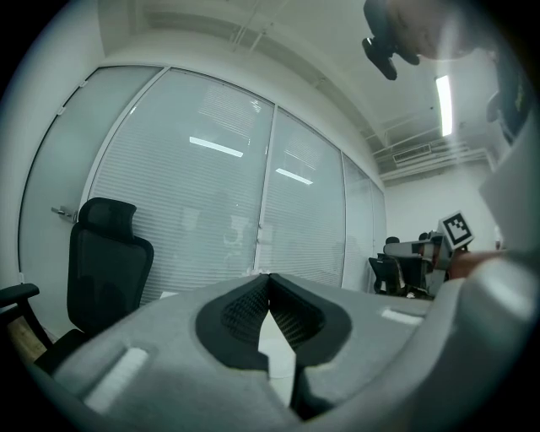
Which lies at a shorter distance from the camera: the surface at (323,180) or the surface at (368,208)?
The surface at (323,180)

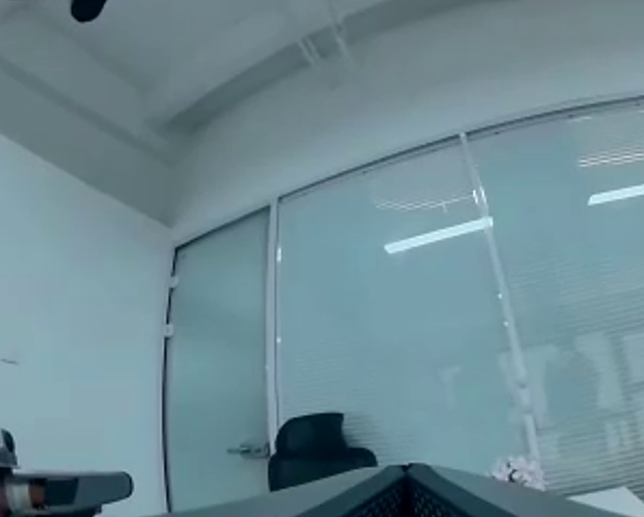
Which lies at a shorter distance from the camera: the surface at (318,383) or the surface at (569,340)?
The surface at (569,340)

